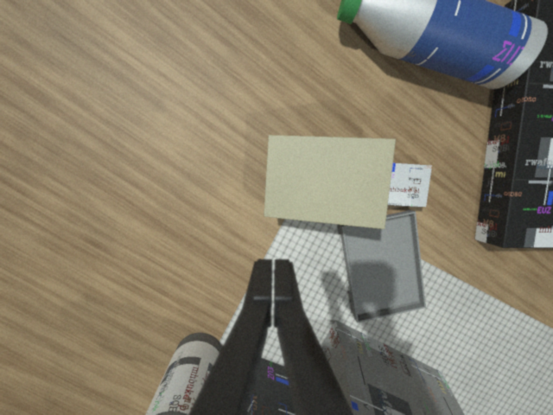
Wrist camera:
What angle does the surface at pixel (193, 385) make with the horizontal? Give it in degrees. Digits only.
90
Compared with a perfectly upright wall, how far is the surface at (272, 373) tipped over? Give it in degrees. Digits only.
0
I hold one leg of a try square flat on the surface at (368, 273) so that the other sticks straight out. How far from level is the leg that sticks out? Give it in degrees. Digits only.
90
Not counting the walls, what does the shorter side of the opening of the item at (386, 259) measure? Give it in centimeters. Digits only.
7.9
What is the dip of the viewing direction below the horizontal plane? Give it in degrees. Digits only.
81
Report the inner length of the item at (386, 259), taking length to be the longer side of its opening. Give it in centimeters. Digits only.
11.1
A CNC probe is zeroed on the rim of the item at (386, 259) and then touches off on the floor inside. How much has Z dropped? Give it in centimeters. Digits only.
0.8
